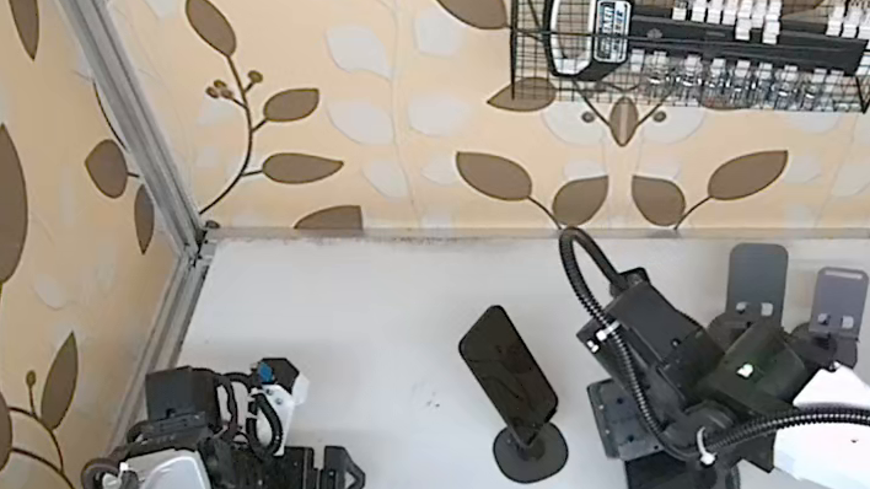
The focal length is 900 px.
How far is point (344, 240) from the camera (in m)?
1.221
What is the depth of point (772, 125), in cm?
113.2
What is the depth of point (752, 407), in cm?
54.5
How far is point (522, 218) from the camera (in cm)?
124.2
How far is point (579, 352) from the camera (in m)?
0.631
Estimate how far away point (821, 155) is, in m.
1.166
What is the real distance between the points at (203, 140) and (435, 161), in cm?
29.5
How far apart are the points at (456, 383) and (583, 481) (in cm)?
19.2
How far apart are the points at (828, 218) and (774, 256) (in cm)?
24.2
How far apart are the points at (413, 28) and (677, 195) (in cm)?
40.8
